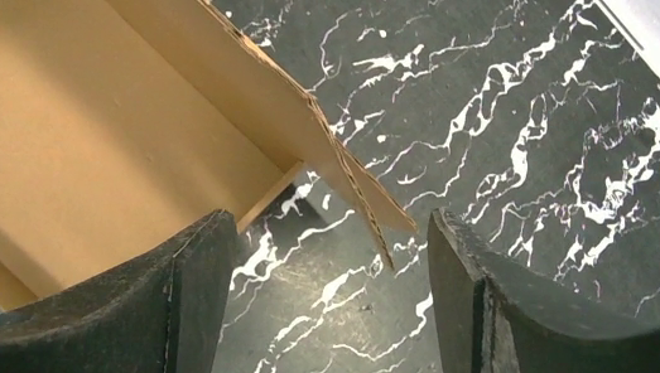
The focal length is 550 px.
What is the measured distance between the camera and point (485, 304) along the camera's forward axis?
0.288 feet

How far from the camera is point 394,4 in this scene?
1.496ft

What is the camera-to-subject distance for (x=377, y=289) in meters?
0.416

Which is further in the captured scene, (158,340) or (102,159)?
(102,159)

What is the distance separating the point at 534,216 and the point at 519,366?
1.333ft

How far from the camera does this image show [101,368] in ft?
0.236

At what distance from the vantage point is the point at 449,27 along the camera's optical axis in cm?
46.3

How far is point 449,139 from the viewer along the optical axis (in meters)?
0.446

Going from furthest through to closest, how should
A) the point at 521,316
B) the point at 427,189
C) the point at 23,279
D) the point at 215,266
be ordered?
the point at 427,189
the point at 23,279
the point at 215,266
the point at 521,316

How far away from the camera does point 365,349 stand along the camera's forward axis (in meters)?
0.408

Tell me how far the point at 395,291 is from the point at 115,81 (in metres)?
0.260

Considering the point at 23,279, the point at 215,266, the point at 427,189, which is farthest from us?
the point at 427,189

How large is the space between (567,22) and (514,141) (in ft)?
0.438

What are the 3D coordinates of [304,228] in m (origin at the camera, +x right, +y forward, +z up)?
(-0.018, 0.413, -0.031)

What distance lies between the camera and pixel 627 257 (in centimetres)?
45.9

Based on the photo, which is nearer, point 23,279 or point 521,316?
point 521,316

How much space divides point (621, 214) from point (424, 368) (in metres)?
0.220

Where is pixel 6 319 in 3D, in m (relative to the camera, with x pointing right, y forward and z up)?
(-0.046, 0.080, -0.019)

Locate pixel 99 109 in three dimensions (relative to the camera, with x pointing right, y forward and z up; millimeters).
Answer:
(-165, 397, 56)

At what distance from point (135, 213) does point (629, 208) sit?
0.406 m

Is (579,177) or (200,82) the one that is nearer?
(200,82)

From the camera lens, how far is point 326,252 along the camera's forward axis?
413 mm

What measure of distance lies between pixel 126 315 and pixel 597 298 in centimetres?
45.2
